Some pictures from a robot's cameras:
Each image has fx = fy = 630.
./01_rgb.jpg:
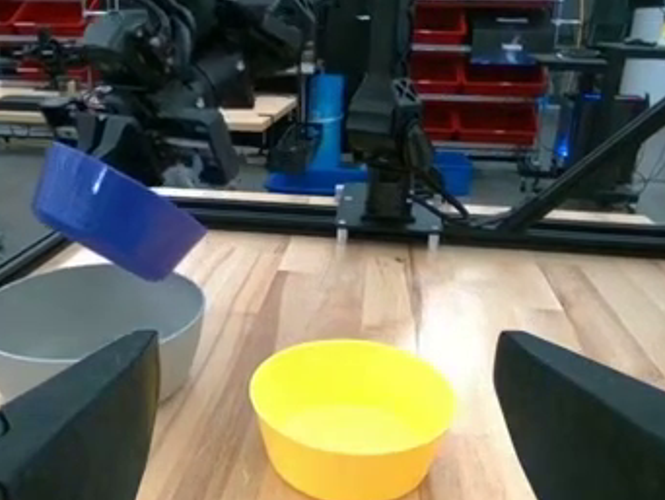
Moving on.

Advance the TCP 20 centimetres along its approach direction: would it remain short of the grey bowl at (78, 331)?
Yep

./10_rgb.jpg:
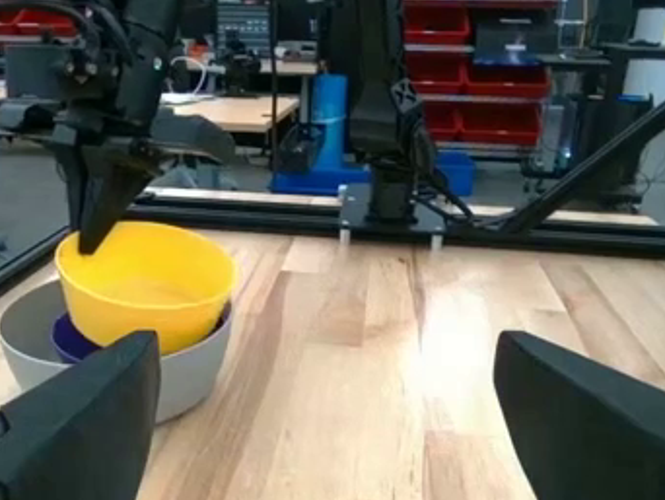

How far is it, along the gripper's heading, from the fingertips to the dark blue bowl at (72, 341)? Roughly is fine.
27 centimetres

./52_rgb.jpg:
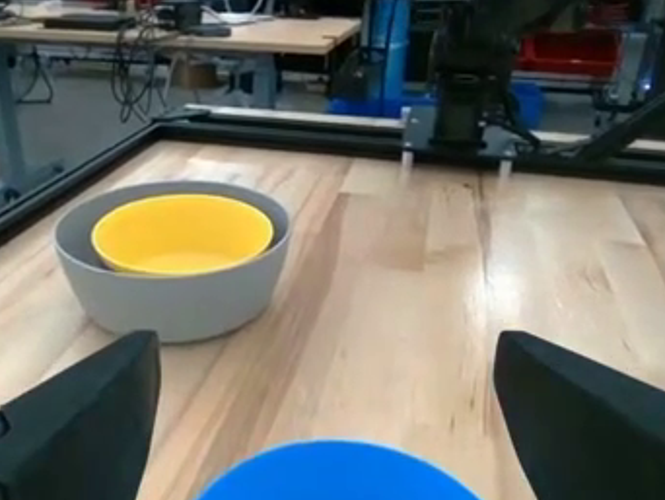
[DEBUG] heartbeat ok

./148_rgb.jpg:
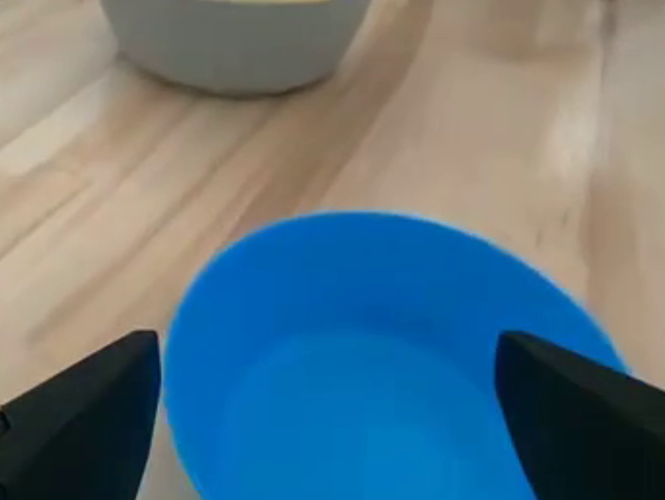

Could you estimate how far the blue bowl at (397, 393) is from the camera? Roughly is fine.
21 centimetres

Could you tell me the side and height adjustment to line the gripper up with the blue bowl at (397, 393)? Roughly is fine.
Right by 3 centimetres; down by 6 centimetres

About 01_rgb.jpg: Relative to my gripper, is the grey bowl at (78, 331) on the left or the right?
Left

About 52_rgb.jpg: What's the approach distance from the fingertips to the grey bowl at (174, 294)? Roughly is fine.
24 centimetres

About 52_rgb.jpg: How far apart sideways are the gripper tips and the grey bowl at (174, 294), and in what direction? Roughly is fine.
Left by 7 centimetres

